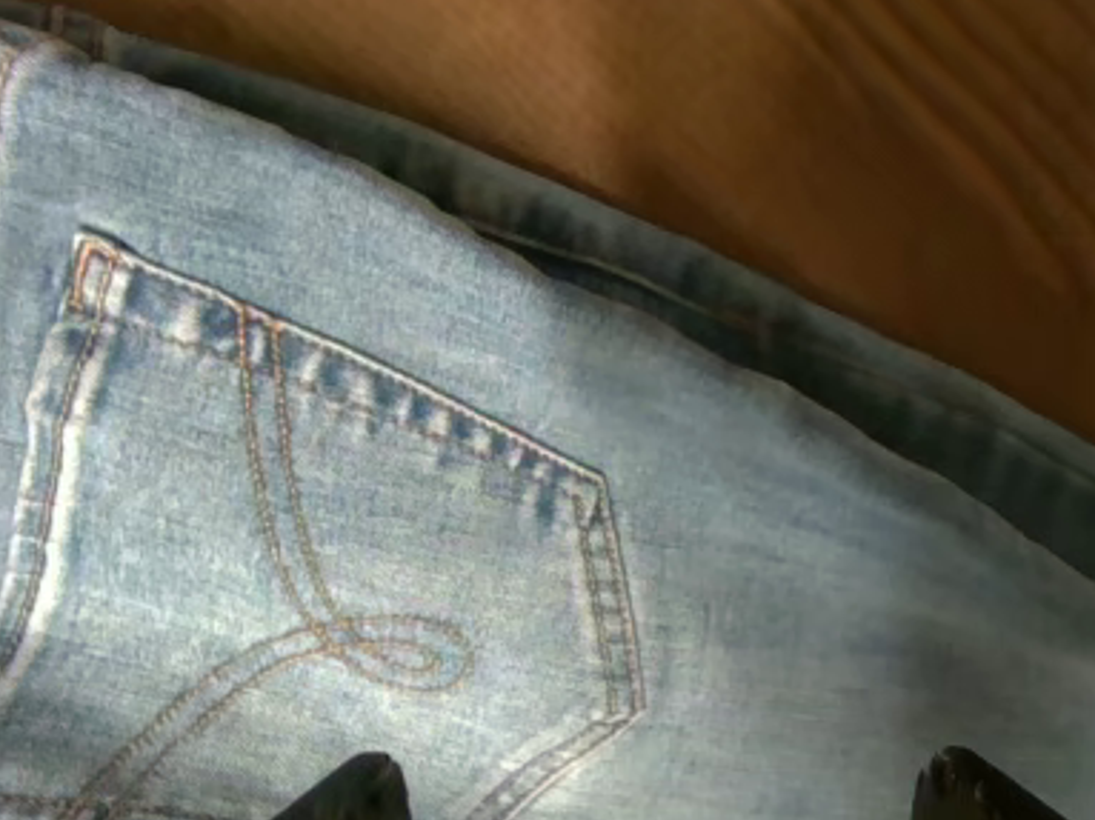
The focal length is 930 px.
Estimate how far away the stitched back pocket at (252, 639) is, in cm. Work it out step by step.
Real size ≈ 13.8 cm
Edges: (11, 560), (586, 750)
Size in pixels = √((586 − 11)² + (750 − 560)²) = 606 px
Depth = focal length × real size / size in pixels = 930 × 13.8 / 606 = 21.2 cm
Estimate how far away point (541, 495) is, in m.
0.212
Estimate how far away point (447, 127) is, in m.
0.223
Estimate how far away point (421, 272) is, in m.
0.186
